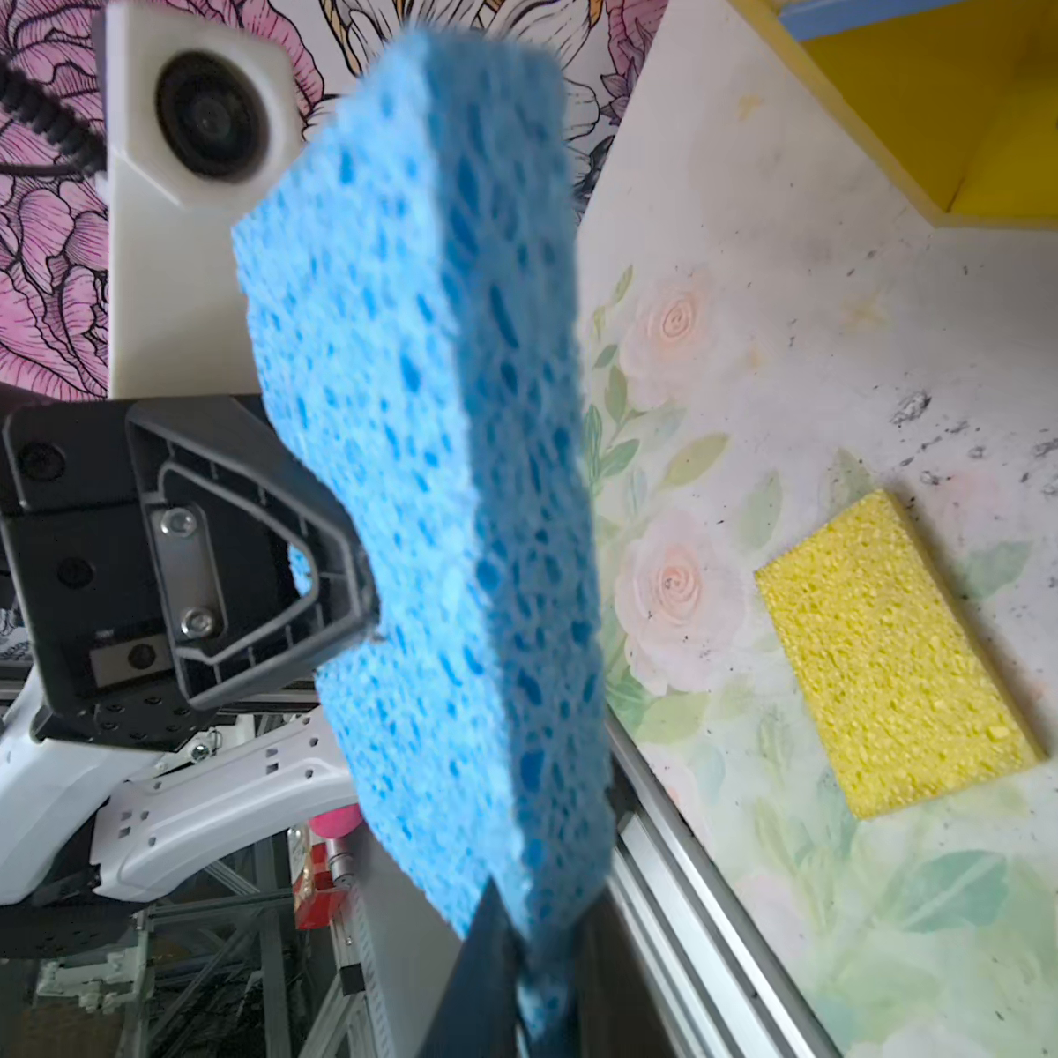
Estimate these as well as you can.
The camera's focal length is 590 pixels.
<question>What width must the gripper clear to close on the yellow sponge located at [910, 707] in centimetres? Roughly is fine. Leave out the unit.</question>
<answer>7</answer>
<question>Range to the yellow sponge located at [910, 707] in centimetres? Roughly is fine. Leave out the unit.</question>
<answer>25</answer>
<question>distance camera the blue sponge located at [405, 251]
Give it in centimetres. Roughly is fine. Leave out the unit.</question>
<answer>5</answer>
